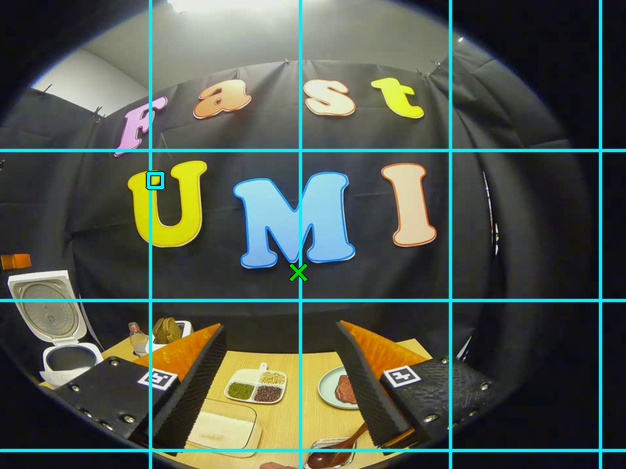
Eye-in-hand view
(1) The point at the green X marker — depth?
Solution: approximately 23.8 inches
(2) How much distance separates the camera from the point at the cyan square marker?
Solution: approximately 21.9 inches
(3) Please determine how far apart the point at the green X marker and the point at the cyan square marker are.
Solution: approximately 24.1 inches
